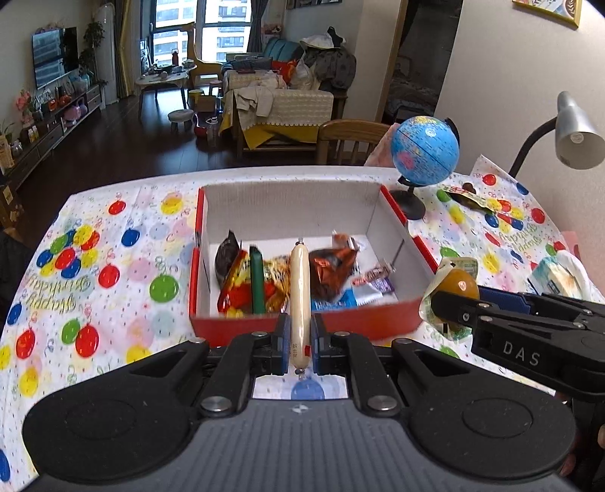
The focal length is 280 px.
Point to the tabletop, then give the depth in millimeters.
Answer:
(113,265), 381 millimeters

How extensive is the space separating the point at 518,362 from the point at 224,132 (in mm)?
2583

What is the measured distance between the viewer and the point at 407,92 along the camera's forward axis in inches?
120.43

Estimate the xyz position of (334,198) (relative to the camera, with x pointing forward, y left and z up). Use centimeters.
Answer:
(43.1, -5.4, 8.4)

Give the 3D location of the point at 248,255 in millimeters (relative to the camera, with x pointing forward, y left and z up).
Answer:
(360, 66, -4)

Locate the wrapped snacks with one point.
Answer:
(269, 279)

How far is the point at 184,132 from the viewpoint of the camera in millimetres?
2484

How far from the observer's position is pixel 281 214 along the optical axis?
431mm

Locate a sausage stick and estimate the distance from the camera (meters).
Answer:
(299, 299), 0.162 meters

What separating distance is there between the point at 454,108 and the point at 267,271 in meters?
1.16

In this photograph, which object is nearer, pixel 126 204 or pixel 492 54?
pixel 126 204

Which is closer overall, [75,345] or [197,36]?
[75,345]

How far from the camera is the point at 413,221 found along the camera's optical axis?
546 millimetres

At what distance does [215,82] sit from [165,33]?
146.9cm

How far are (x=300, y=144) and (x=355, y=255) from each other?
1940mm

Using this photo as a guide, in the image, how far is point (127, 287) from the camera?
357mm

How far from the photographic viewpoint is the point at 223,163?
82.34 inches

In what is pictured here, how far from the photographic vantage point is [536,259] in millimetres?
506

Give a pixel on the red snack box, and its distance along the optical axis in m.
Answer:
(359, 321), 0.281 m

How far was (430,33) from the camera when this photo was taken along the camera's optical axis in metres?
3.29

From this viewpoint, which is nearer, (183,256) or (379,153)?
(183,256)
